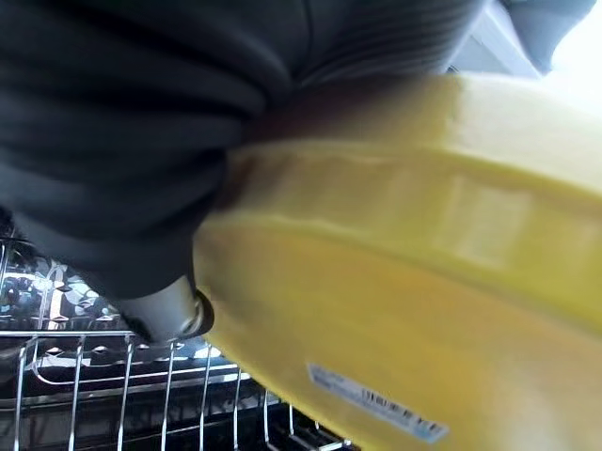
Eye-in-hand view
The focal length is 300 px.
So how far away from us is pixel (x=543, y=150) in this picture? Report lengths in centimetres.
6.1 centimetres
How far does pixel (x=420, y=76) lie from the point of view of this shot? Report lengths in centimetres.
7.6 centimetres
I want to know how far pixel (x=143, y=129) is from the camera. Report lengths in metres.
0.048 metres
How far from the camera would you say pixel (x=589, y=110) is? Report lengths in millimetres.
62 millimetres
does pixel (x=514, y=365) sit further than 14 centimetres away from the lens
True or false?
false
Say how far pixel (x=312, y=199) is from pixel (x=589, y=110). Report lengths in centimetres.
6.3 centimetres
